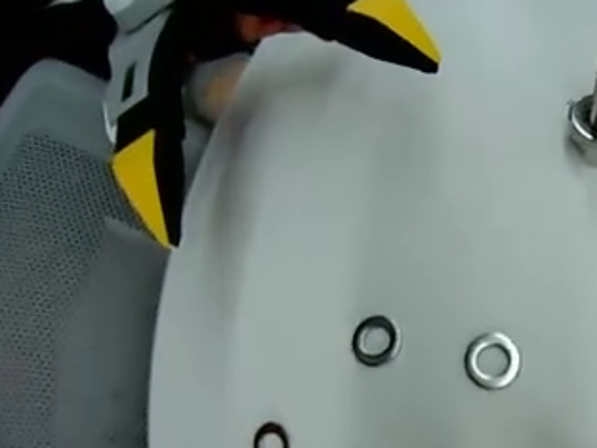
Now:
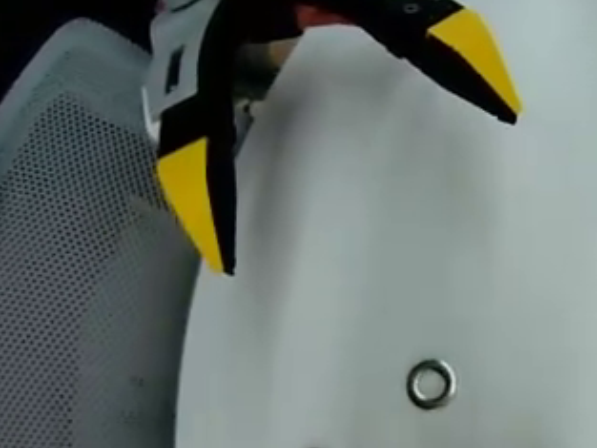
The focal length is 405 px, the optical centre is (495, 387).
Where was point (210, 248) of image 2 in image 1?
[157, 223]
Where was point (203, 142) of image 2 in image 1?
[151, 133]
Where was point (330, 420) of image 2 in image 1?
[283, 389]
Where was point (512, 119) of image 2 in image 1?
[433, 68]
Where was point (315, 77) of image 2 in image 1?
[268, 83]
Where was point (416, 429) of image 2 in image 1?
[364, 389]
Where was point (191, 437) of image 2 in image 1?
[161, 431]
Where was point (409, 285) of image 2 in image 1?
[351, 250]
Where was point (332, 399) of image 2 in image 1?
[284, 371]
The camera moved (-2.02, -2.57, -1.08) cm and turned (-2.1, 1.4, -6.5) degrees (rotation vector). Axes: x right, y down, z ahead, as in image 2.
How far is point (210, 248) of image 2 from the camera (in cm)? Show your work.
Same point in image 1: (157, 223)
Lens distortion: too large to triangulate
Depth by eye ≈ 10.1 cm
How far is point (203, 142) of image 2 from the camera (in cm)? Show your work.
Same point in image 1: (151, 133)
Lens distortion: too large to triangulate
Depth by eye ≈ 8.4 cm
